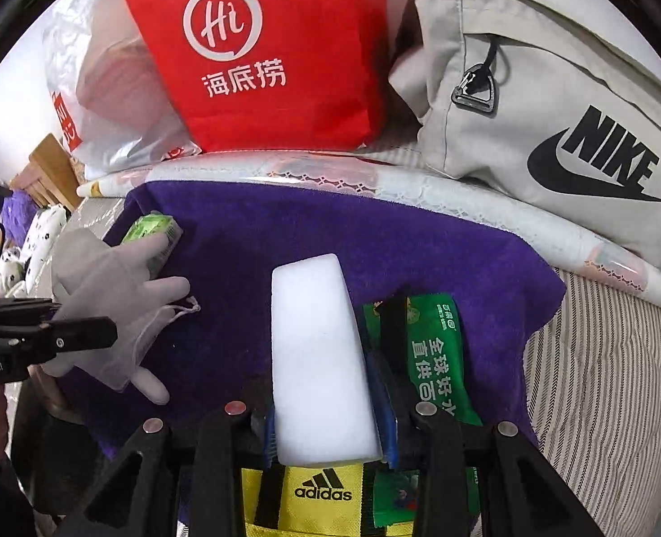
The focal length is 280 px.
| distance camera to the green snack packet at (437, 357) | 125 millimeters |
| distance camera to the spot at pixel (211, 405) | 139 millimeters |
| distance camera to the white sponge block at (321, 362) | 85 millimeters |
